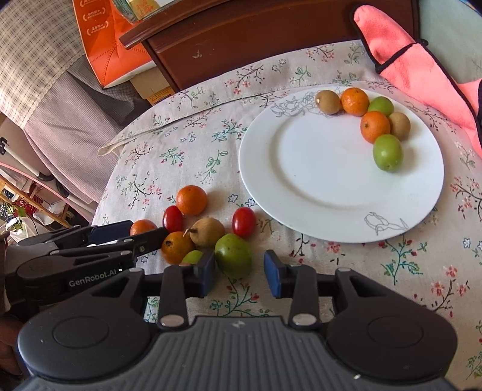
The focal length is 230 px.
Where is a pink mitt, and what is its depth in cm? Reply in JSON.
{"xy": [402, 60], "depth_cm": 19.6}
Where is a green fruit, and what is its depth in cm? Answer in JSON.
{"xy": [387, 147], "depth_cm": 15.0}
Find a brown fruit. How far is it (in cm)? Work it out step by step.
Location: (206, 231)
Edge pixels: (195, 243), (218, 220)
Apparent size = √((218 - 195)² + (243 - 220)²) = 33 px
Physical size ≈ 2.7 cm
Distance = focal length · physical size / apparent size = 230 · 2.7 / 33 = 18.8 cm
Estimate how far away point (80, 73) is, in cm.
36.0
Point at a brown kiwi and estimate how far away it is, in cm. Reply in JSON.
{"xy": [327, 99], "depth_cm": 21.1}
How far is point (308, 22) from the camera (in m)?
0.235
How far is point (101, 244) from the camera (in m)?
0.201
